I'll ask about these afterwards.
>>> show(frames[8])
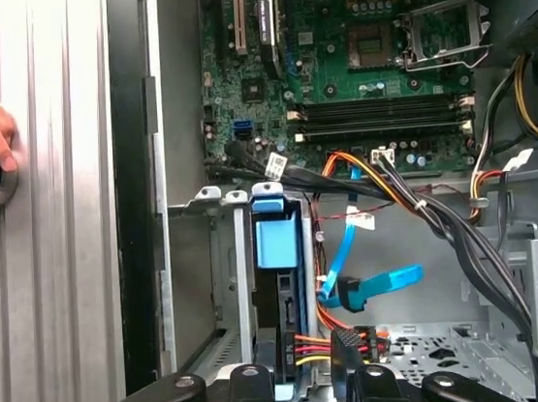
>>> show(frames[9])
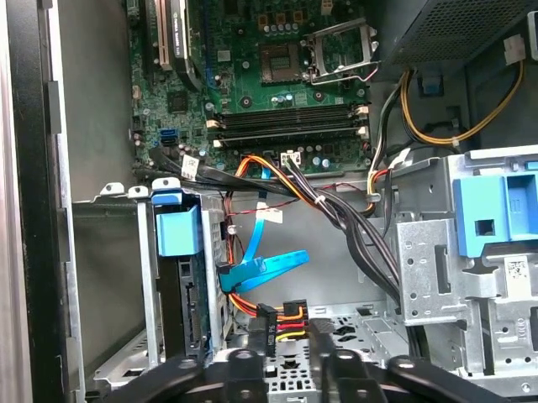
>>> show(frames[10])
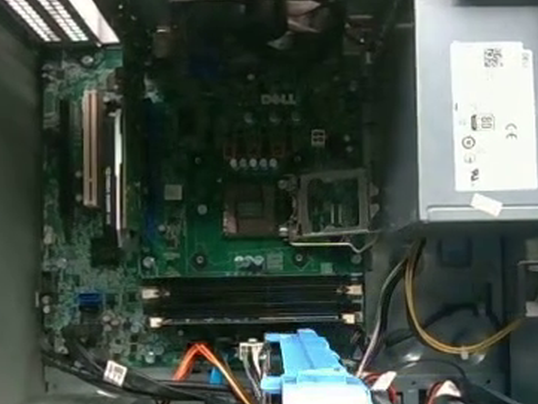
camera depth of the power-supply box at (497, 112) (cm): 31.4
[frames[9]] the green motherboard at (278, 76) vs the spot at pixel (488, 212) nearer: spot at pixel (488, 212)
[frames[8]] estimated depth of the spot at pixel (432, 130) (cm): 32.3
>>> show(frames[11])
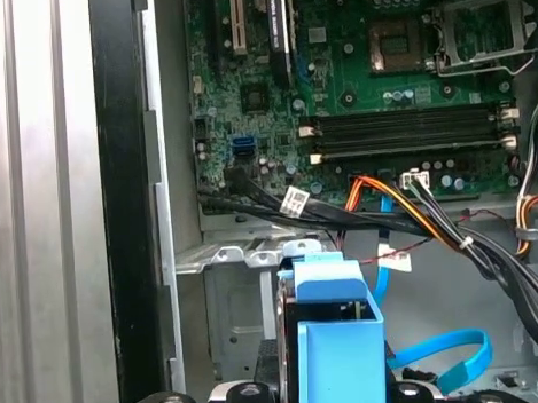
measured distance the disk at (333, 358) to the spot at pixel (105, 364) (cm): 32.1
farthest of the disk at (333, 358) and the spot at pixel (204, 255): spot at pixel (204, 255)
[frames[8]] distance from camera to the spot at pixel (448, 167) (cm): 33.9
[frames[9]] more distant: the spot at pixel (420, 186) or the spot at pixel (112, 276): spot at pixel (112, 276)
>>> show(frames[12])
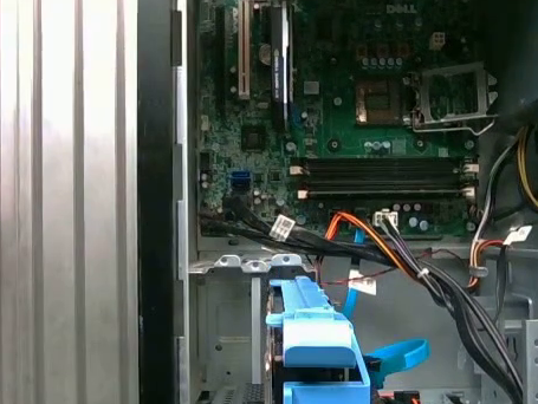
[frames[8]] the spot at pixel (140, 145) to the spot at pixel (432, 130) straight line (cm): 23.9
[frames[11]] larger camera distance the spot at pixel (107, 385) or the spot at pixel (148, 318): spot at pixel (107, 385)
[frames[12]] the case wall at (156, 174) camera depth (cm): 26.3
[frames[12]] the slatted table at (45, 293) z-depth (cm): 43.8
